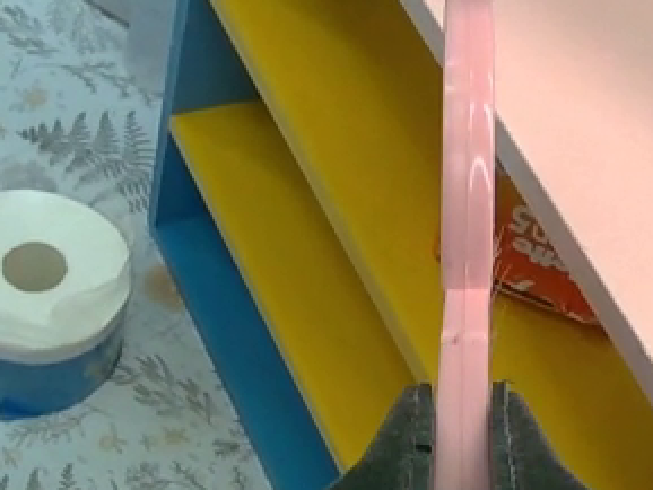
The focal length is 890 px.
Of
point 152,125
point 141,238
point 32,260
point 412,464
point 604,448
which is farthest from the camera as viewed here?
point 152,125

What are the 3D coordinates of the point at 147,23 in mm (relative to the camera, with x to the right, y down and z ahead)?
(-137, -174, 741)

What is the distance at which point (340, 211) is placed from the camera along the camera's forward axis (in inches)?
16.47

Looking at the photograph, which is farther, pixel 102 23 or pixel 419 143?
pixel 102 23

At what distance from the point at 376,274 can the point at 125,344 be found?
12.05 inches

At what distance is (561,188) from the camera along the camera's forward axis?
279 millimetres

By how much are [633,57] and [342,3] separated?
0.206 metres

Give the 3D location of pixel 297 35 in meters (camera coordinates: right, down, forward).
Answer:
(-0.013, -0.108, 0.471)

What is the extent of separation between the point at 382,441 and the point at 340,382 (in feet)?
1.342

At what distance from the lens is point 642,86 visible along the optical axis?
316 millimetres

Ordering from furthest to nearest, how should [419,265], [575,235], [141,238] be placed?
[141,238] → [419,265] → [575,235]

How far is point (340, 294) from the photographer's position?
55.1 cm

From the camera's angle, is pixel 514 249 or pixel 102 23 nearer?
pixel 514 249

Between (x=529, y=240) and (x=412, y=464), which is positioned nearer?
(x=412, y=464)

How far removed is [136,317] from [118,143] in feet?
0.511

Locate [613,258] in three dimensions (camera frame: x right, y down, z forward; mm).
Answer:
(90, 4, 269)

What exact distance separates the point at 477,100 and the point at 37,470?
20.13 inches

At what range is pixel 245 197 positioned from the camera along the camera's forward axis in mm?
574

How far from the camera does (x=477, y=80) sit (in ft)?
0.546

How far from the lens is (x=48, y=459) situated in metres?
0.603

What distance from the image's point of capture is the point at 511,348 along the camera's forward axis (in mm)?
400

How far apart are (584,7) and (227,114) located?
317mm

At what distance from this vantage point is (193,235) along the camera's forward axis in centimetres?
70.5
